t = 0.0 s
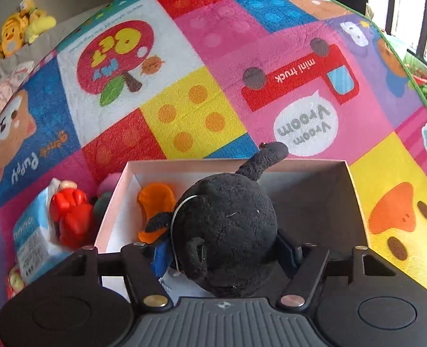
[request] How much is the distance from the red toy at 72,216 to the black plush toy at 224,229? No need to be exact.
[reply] 17 cm
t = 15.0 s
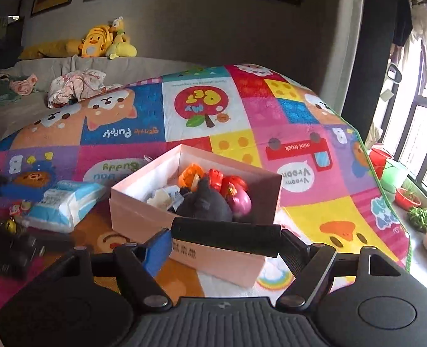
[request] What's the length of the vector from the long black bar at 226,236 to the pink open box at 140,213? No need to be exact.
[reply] 16 cm
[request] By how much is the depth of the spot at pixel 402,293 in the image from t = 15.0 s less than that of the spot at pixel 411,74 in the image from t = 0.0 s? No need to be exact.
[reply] 21 cm
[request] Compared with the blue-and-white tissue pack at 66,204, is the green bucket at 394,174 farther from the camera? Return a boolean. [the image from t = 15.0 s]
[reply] true
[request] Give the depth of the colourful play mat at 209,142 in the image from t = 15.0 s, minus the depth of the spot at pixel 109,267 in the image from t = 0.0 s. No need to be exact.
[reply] 42 cm
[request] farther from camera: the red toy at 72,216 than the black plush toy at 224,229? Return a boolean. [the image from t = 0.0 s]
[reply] true
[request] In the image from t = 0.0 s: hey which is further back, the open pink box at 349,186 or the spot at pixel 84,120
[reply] the spot at pixel 84,120
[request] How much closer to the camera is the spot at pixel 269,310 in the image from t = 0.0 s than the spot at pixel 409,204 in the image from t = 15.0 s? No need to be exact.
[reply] 155 cm
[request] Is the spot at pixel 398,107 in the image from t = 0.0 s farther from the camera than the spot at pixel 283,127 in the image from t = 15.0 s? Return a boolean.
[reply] false
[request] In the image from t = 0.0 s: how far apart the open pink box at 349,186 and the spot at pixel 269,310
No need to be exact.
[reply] 14 cm
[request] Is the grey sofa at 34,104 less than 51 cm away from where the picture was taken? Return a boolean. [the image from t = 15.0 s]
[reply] false
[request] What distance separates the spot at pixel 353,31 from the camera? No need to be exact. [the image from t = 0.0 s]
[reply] 25 cm
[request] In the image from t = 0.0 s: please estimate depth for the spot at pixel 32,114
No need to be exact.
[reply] 28 cm
